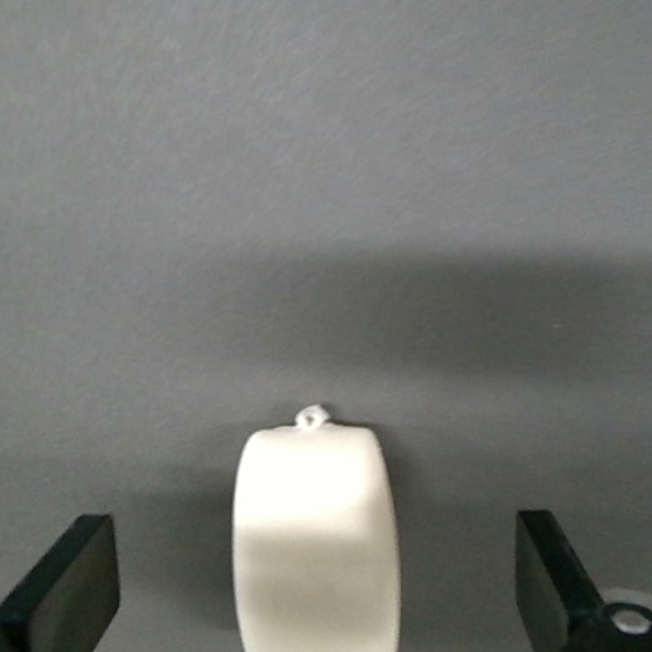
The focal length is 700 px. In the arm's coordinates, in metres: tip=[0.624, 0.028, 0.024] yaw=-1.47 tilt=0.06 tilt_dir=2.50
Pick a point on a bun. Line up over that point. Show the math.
Bun: at (315, 553)
Spot straight below the gripper: (319, 559)
Offset right in the image ~ 0.000 m
Offset up in the image ~ 0.006 m
Image right, in the arm's axes = (cos(yaw), sin(yaw)) = (cos(-1.47), sin(-1.47)) = (0.101, -0.995)
Image up, in the arm's axes = (-sin(yaw), cos(yaw)) = (0.995, 0.101)
Move = offset right * image right + offset up * image up = 0.000 * (0.101, -0.995) + 0.006 * (0.995, 0.101) = (0.006, 0.001) m
Goal = tip + move = (0.624, 0.028) + (0.006, 0.001) = (0.630, 0.029) m
Distance to move = sqrt(0.006**2 + 0.001**2) = 0.006 m
Lined up to begin with (within 0.02 m)? 0.006 < 0.02, so yes
